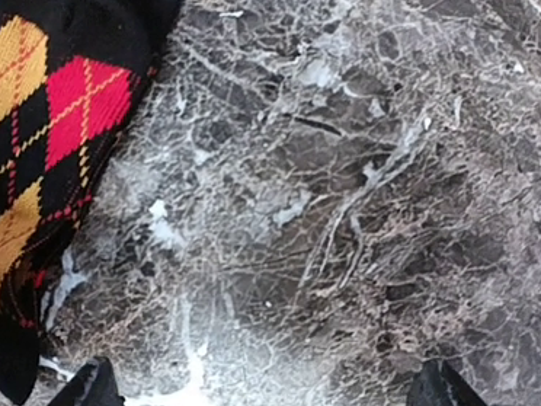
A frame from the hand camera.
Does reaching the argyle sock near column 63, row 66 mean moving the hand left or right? left
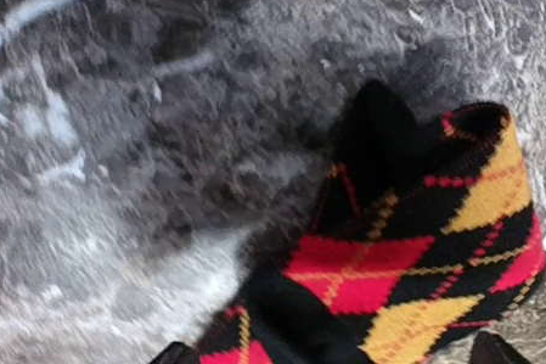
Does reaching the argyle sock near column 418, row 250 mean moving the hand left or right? right
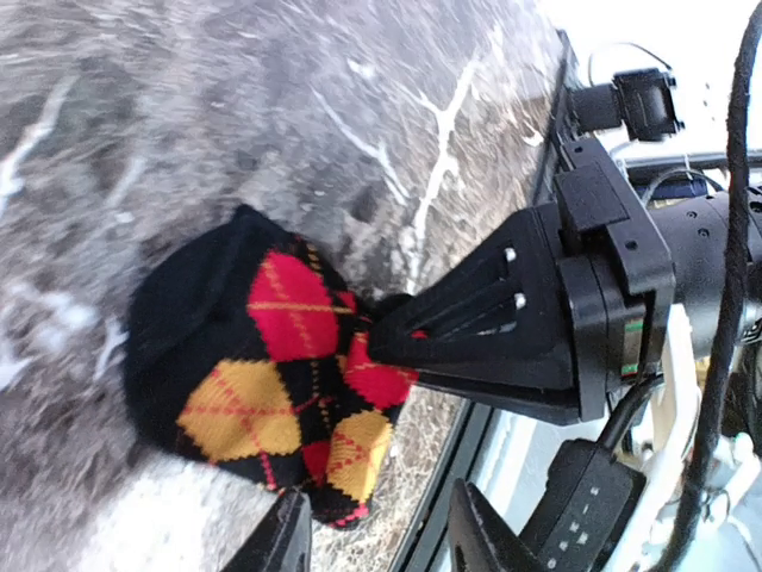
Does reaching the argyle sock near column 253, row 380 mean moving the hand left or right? left
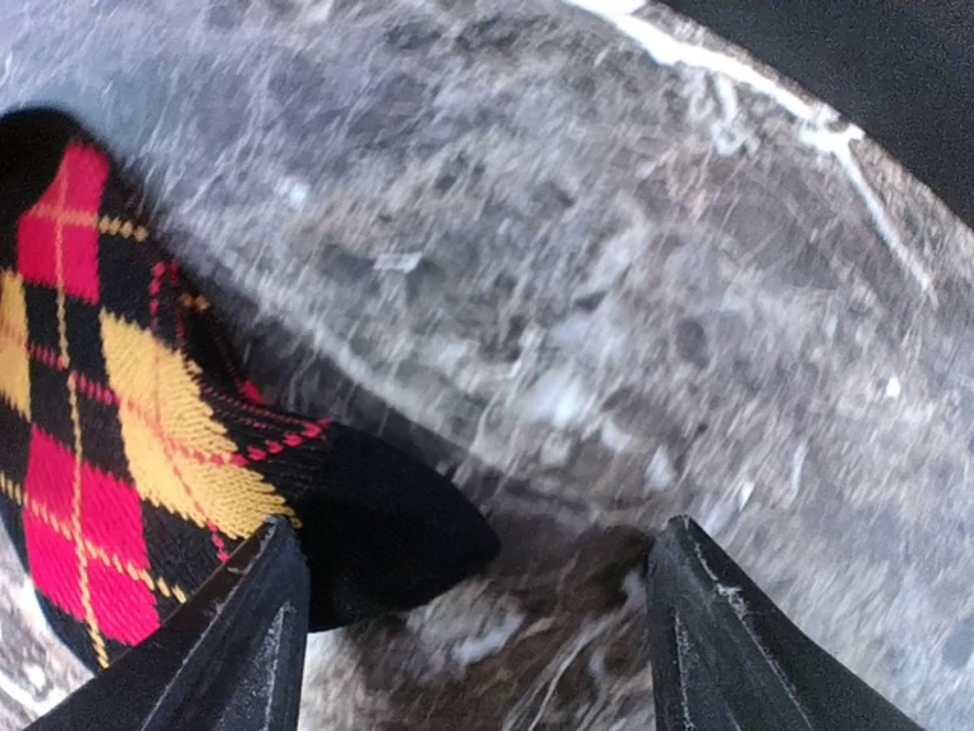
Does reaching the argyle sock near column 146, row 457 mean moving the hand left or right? left
